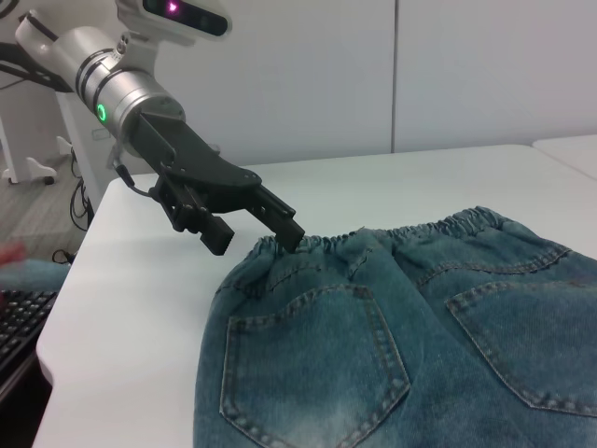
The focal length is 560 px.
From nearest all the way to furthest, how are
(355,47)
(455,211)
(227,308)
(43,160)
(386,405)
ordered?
(386,405)
(227,308)
(455,211)
(355,47)
(43,160)

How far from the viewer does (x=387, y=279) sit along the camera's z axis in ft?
1.367

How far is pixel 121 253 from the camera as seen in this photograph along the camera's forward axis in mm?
557

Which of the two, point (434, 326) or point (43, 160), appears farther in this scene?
point (43, 160)

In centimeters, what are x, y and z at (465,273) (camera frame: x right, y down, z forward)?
(13.0, 3.9, 45.7)

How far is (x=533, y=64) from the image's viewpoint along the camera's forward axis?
30.88 inches

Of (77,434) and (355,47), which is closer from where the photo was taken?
(77,434)

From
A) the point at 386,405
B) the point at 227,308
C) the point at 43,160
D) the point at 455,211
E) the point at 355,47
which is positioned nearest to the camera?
the point at 386,405

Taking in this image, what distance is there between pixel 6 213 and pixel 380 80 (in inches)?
75.78

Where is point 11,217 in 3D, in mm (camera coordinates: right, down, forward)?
(-1117, -28, 2175)

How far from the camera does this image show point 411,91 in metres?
0.785

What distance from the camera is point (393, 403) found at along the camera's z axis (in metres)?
0.323

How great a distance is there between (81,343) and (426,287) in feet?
0.876

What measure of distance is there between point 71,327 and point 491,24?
2.066 ft

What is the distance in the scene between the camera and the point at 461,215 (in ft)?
1.793

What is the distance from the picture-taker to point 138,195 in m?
0.707

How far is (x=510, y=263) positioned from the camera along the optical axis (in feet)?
1.559

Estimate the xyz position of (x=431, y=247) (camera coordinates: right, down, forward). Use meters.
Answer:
(0.113, 0.020, 0.505)

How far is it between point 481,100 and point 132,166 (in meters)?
0.502

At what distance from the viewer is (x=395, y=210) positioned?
62.0 cm

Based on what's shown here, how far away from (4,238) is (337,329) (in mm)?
1938

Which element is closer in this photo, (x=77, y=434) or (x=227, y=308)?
(x=77, y=434)

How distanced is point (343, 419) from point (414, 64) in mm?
563
